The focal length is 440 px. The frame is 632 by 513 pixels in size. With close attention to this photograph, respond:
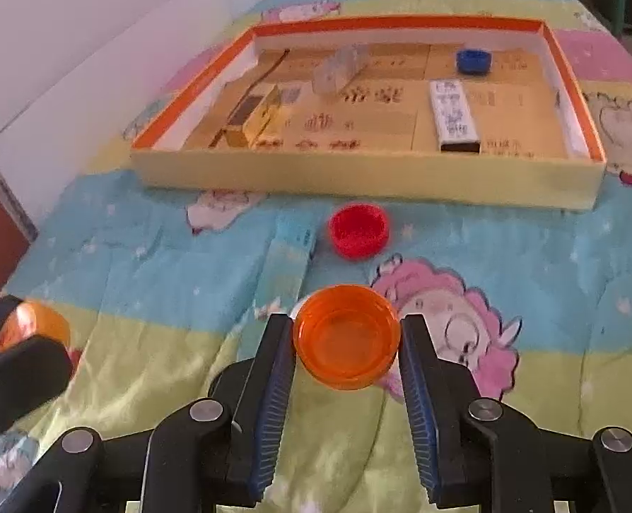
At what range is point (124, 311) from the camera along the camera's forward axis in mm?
225

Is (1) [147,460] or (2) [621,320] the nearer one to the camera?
(1) [147,460]

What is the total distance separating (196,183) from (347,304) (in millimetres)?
186

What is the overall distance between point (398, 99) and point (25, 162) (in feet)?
0.986

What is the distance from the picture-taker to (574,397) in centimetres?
14.8

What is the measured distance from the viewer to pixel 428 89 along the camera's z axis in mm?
308

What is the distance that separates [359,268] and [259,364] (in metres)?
0.124

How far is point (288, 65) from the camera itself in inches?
15.41

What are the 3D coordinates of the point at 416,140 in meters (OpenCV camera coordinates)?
(0.065, -0.075, 0.272)

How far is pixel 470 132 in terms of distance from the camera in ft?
0.820

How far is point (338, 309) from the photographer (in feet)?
0.412

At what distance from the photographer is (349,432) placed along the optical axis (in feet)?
0.533

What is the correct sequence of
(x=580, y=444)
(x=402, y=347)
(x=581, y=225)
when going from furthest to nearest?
(x=581, y=225) > (x=402, y=347) > (x=580, y=444)

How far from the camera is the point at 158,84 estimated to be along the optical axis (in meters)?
0.440

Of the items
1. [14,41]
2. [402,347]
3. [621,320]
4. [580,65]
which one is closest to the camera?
[402,347]

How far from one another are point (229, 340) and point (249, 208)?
0.088 m

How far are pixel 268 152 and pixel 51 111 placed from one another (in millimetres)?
217

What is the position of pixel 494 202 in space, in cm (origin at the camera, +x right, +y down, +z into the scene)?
(9.7, -2.8, 22.2)

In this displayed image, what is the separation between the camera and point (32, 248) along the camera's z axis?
284mm

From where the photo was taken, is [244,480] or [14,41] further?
[14,41]

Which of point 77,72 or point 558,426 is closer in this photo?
point 558,426

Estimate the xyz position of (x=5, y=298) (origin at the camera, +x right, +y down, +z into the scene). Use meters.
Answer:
(-0.105, 0.017, 0.120)

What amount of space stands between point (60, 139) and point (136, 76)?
125mm
